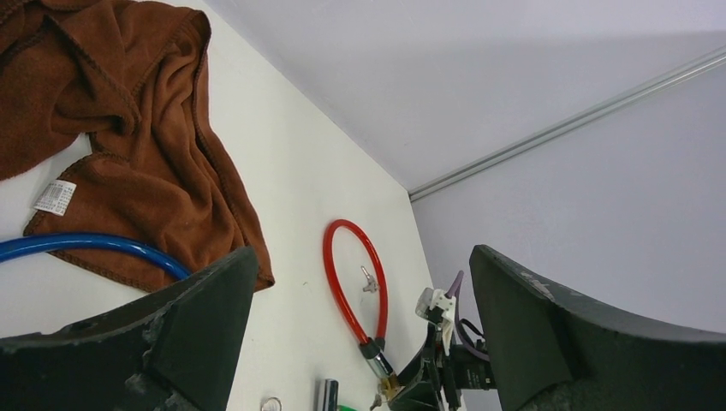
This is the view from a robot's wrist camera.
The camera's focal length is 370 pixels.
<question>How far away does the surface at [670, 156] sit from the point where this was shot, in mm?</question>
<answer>833</answer>
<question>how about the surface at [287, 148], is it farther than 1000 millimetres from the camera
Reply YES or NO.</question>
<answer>NO</answer>
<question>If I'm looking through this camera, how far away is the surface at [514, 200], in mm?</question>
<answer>975</answer>
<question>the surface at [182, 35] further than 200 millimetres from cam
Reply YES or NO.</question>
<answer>YES</answer>
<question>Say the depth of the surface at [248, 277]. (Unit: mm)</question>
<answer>137</answer>
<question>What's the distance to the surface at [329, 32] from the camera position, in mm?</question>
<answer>640</answer>
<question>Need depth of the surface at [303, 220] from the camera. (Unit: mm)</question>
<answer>525</answer>
